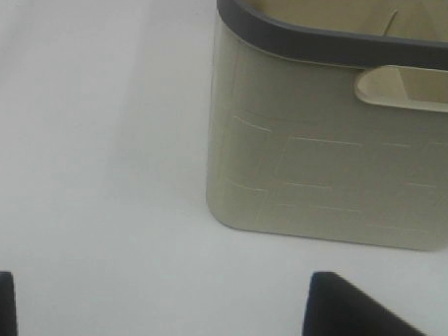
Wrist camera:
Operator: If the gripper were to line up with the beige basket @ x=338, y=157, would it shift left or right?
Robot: right
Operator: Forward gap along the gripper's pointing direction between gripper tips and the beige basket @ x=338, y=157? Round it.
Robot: roughly 0.21 m
